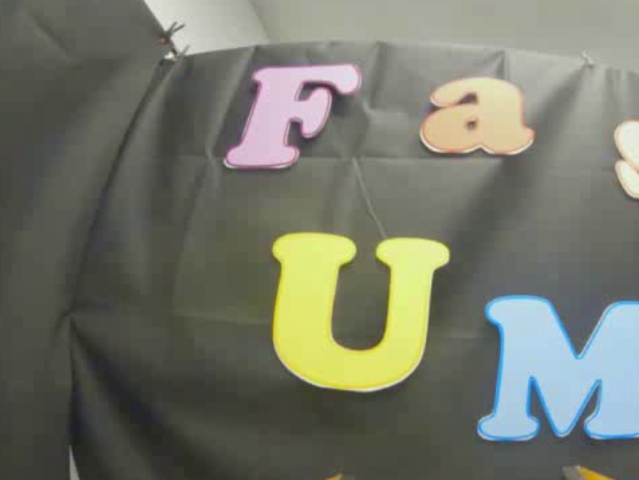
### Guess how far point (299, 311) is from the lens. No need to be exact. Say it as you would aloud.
eighty-three centimetres

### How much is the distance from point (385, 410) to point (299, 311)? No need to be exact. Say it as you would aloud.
twenty-seven centimetres

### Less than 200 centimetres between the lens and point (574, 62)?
yep

